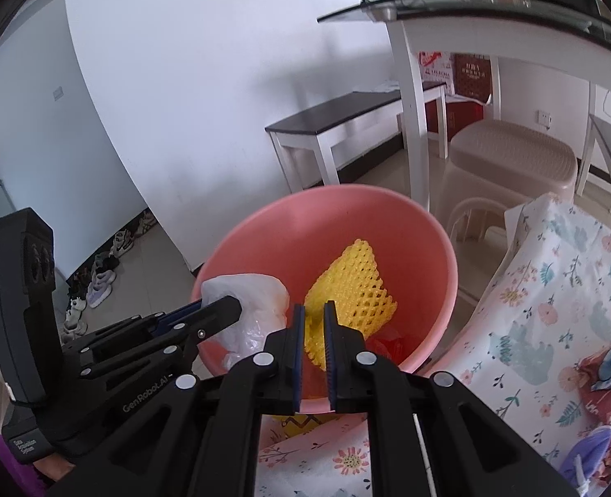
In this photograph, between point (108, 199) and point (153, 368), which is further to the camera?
point (108, 199)

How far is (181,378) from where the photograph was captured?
2.56 inches

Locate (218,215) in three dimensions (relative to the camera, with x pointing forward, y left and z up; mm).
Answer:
(924, 335, 124)

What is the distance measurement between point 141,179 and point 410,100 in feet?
2.686

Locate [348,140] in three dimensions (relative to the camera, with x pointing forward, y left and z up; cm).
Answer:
(117.7, -21.6, 54.3)

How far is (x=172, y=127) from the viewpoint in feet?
2.229

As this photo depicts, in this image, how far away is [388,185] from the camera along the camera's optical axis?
1.205 m

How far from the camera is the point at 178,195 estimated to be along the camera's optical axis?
0.795m

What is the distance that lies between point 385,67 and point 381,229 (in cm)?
133.1

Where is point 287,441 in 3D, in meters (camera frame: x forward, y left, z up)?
(0.140, 0.014, -0.137)

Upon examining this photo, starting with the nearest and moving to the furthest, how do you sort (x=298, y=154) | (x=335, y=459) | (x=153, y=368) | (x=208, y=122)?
(x=153, y=368) < (x=335, y=459) < (x=208, y=122) < (x=298, y=154)

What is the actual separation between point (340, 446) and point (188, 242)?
913 mm

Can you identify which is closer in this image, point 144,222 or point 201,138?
point 201,138

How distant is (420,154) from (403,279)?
0.411 metres

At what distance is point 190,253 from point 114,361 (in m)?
0.904

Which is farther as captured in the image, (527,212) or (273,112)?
(273,112)

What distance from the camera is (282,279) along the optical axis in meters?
0.312

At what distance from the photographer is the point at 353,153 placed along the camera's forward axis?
123.6cm

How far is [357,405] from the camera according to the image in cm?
6.5

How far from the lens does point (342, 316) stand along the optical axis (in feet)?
0.480

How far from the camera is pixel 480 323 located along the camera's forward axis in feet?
0.484

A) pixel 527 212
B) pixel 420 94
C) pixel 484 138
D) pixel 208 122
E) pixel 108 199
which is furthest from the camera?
pixel 108 199

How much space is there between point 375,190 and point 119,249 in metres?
1.936
